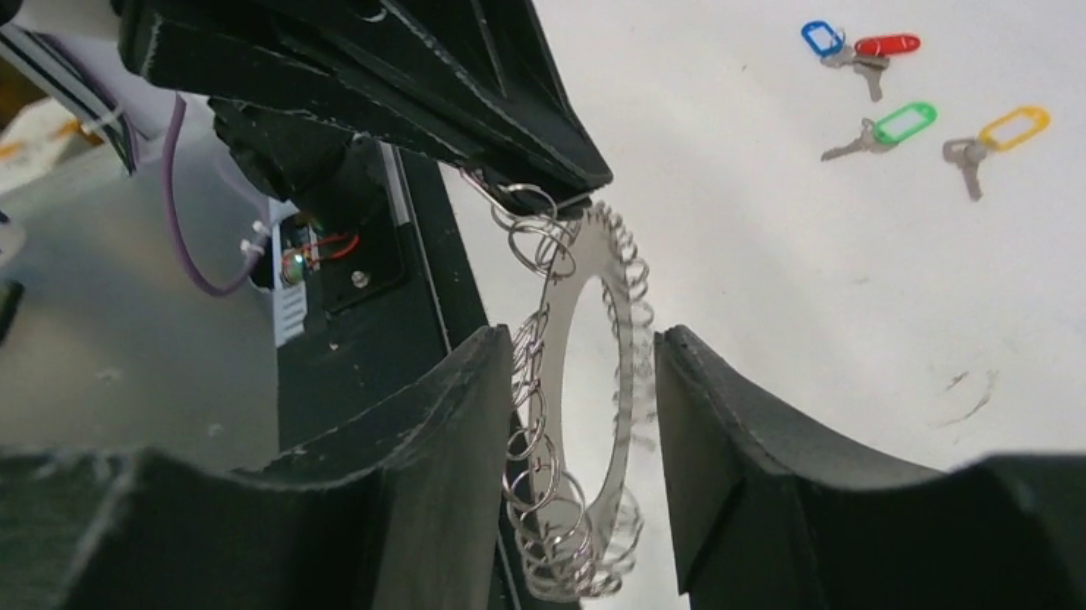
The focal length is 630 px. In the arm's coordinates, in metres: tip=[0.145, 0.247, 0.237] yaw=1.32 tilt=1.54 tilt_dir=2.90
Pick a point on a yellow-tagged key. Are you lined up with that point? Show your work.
Yellow-tagged key: pixel (1025, 122)
Spot straight below the gripper: (712, 560)
Offset right in the picture ≈ 0.246 m
Offset up in the picture ≈ 0.260 m
Picture right, in the arm's axes = (cos(yaw), sin(yaw)) = (cos(1.32), sin(1.32)) = (0.248, 0.969)
Picture up, in the arm's axes = (-sin(yaw), cos(yaw)) = (-0.969, 0.248)
Move = offset right × picture right + offset up × picture up = 0.246 × (0.248, 0.969) + 0.260 × (-0.969, 0.248) = (-0.191, 0.303) m
Goal = tip + move = (0.145, 0.247) + (-0.191, 0.303) = (-0.046, 0.550) m
Length of the move = √((-0.191)² + 0.303²) = 0.358 m
Lined up (within 0.02 m)? 0.358 ≥ 0.02, so no
